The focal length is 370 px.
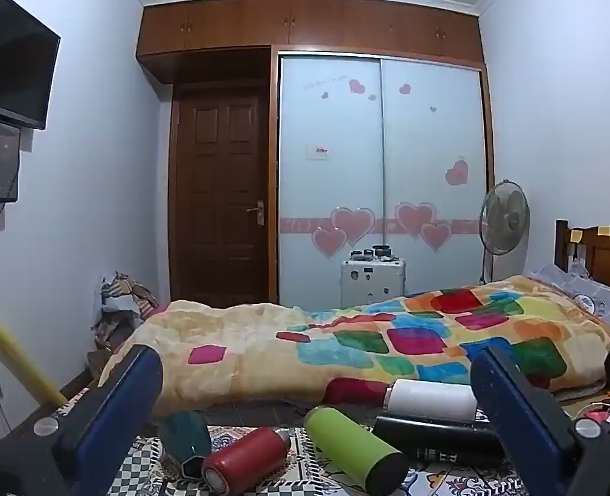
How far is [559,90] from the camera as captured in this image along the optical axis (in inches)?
59.17

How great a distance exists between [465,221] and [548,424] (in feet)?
8.384

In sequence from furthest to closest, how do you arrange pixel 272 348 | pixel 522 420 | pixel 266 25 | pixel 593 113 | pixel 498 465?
pixel 266 25, pixel 593 113, pixel 272 348, pixel 498 465, pixel 522 420

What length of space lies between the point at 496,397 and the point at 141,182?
2854 mm

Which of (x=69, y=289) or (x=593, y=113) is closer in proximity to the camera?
(x=593, y=113)

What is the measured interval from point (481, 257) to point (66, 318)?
258.1 centimetres

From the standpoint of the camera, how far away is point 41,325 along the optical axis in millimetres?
1323

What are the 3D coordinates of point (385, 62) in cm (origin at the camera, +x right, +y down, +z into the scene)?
(54.7, -128.5, 230.7)

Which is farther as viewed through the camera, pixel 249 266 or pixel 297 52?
pixel 249 266

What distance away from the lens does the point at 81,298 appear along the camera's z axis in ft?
5.611

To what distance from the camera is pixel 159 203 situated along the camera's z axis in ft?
9.648

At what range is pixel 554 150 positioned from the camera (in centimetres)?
163.9

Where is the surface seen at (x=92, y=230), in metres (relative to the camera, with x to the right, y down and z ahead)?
(-1.199, -0.094, 1.852)

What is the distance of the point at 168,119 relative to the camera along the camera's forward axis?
9.515 ft

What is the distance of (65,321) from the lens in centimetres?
153.1

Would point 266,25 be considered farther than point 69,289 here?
Yes

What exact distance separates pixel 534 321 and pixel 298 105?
6.376 feet

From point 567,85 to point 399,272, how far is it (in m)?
1.409

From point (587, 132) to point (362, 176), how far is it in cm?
142.9

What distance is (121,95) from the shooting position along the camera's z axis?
2101mm

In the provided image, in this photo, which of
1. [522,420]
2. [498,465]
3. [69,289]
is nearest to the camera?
[522,420]

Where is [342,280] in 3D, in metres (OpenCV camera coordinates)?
(0.209, 0.180, 2.083)

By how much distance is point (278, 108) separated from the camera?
232.4cm
